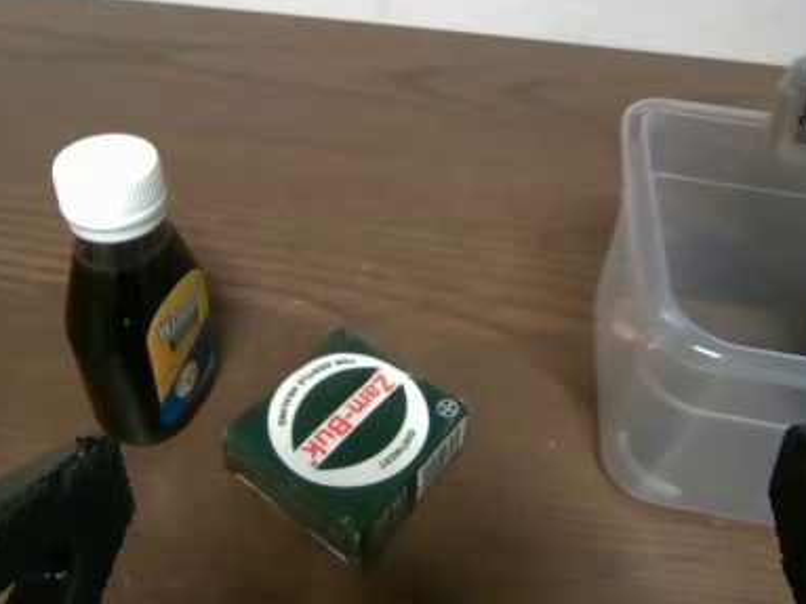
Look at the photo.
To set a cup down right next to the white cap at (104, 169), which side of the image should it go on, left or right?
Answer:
left
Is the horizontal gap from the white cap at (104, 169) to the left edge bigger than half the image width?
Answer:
no
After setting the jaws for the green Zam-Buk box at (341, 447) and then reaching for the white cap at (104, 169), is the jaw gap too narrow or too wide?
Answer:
too wide
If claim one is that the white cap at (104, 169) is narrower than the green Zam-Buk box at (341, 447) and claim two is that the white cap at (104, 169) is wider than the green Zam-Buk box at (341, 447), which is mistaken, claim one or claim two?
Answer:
claim two
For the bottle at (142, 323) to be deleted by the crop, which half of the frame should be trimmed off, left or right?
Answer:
left
